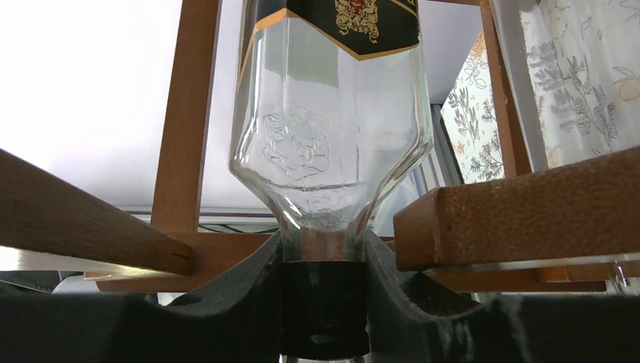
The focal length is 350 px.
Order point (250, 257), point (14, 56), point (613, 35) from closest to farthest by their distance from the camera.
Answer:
point (250, 257)
point (613, 35)
point (14, 56)

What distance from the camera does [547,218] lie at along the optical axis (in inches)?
2.61

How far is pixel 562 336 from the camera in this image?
0.031 metres

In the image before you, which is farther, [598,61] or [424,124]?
[598,61]

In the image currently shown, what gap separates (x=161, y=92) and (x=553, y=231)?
19.33 inches

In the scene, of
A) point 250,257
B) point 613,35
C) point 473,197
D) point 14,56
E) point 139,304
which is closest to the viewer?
point 139,304

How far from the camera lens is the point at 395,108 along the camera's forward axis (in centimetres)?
10.7

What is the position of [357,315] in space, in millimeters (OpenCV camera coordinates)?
(11, 40, 102)

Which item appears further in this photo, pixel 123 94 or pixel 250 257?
pixel 123 94

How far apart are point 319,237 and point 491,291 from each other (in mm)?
135

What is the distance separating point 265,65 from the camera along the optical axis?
0.106 metres

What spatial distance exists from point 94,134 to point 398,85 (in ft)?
1.787

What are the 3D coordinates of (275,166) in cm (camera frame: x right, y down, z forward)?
(-1.3, -0.4, 10.4)

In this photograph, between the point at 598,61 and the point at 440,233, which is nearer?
the point at 440,233

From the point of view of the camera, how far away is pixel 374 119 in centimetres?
10.6

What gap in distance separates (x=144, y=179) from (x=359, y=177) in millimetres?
590

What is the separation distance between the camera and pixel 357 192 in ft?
0.350

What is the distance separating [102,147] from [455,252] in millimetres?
593

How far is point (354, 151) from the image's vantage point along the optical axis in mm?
105

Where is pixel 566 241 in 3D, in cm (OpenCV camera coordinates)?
(4.5, 1.1, 6.2)

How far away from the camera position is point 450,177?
15.19 inches

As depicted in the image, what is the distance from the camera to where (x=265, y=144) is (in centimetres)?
10.4

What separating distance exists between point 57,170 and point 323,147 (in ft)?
2.098
